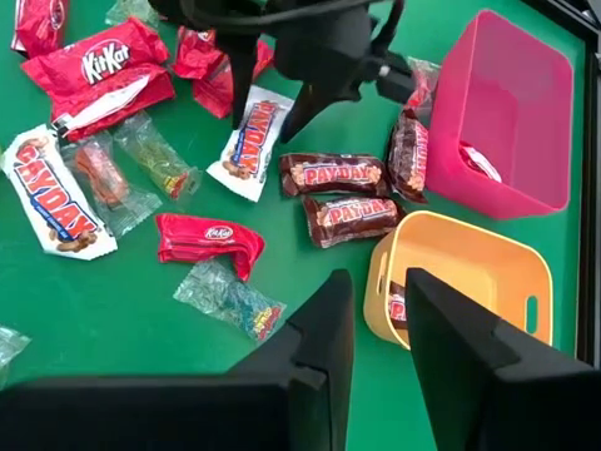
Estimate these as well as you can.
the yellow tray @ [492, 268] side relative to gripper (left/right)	Right
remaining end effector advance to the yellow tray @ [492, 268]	25 cm
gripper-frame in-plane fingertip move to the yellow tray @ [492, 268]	14 cm right and 12 cm down
